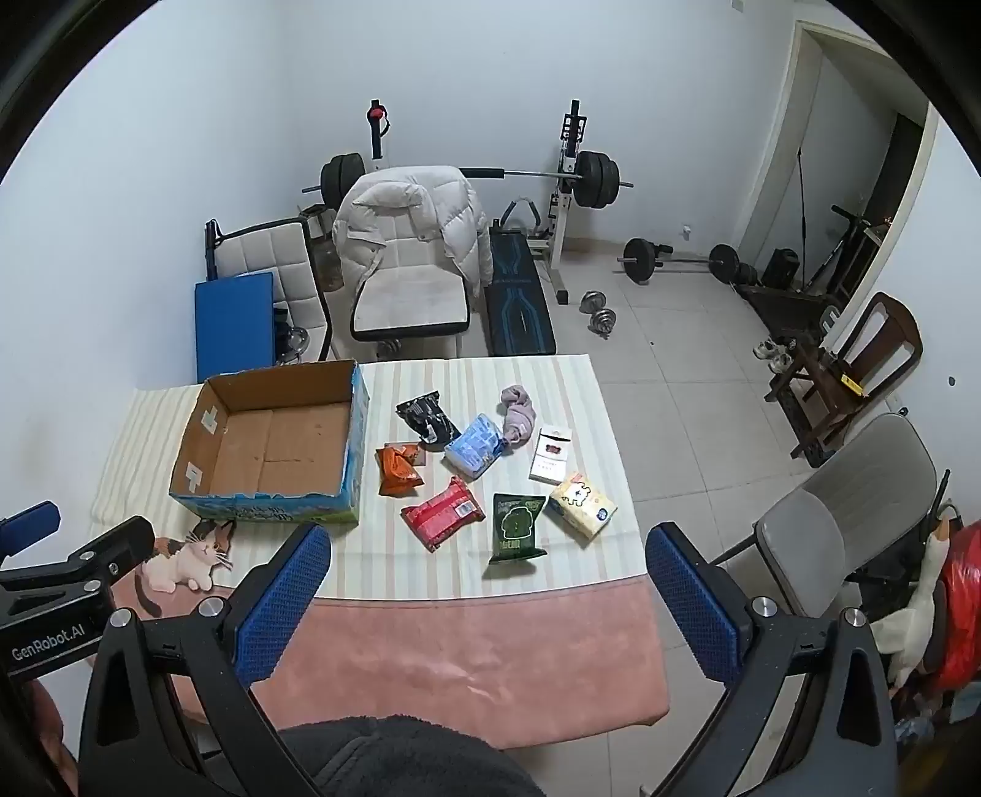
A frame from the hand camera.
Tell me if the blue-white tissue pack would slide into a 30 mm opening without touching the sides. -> No.
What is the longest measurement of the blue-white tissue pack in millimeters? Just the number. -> 100
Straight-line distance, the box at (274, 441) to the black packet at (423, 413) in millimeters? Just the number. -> 292
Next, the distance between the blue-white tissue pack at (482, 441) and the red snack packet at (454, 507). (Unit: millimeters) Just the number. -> 120
